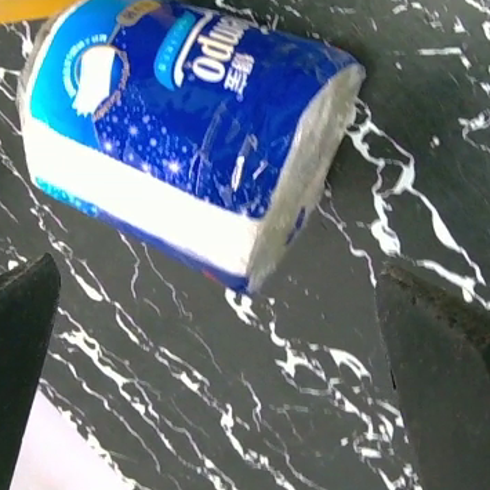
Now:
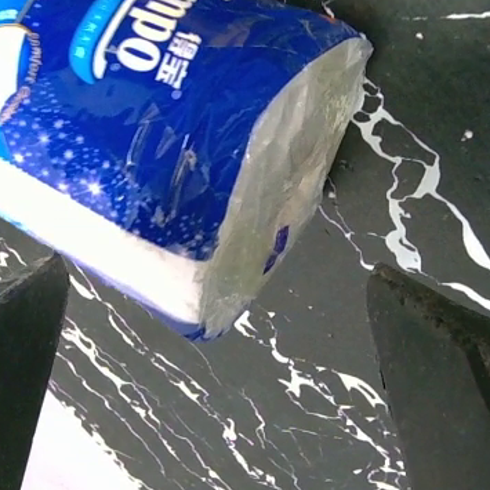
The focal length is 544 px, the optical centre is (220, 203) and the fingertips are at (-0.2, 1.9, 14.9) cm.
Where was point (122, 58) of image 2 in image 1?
[196, 71]
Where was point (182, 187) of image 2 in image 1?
[245, 164]
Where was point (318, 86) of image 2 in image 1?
[334, 97]
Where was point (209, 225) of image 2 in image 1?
[265, 192]
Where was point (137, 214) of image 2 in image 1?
[208, 186]
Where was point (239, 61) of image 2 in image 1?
[284, 75]
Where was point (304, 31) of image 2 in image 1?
[325, 56]
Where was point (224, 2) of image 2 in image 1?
[264, 34]
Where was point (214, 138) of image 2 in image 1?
[270, 128]
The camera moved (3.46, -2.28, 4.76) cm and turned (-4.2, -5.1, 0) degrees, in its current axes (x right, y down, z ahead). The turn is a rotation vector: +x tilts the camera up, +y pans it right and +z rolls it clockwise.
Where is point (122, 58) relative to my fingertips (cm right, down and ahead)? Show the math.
Same point in image 1: (196, 71)
Lens distortion: small
Corrected for the turn = (196, 71) rotated by (4.2, 5.1, 0) degrees = (244, 28)
Parallax in x = 244 - 122 = 122 px
Pixels from centre = 244 - 220 = 24 px
Depth = (focal length × move right - pixels from centre × move ahead) / parallax = (544 × 3.46 - 24 × 4.76) / 122 = (1882.24 - 114.24) / 122 = 1768 / 122 = 14.5 cm
Right of the camera = (x - centre x) × depth / focal length = (122 - 220) × 14.5 / 544 = -2.6 cm
Down from the camera = (y - centre y) × depth / focal length = (58 - 203) × 14.5 / 544 = -3.9 cm
From the fingertips = (right, down, depth) - fingertips = (-2.6, -3.9, 14.5) - (-0.2, 1.9, 14.9) = (-2.4, -5.8, -0.4) cm
If I closed now, would that point be between the fingertips? no
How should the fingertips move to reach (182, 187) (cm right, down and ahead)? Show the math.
Same point in image 1: (245, 164)
Lens distortion: small
Corrected for the turn = (245, 164) rotated by (4.2, 5.1, 0) degrees = (294, 123)
Parallax in x = 294 - 182 = 112 px
Pixels from centre = 294 - 220 = 74 px
Depth = (focal length × move right - pixels from centre × move ahead) / parallax = (544 × 3.46 - 74 × 4.76) / 112 = (1882.24 - 352.24) / 112 = 1530 / 112 = 13.7 cm
Right of the camera = (x - centre x) × depth / focal length = (182 - 220) × 13.7 / 544 = -1.0 cm
Down from the camera = (y - centre y) × depth / focal length = (187 - 203) × 13.7 / 544 = -0.4 cm
From the fingertips = (right, down, depth) - fingertips = (-1.0, -0.4, 13.7) - (-0.2, 1.9, 14.9) = (-0.8, -2.3, -1.2) cm
If I closed now, would that point be between the fingertips? no
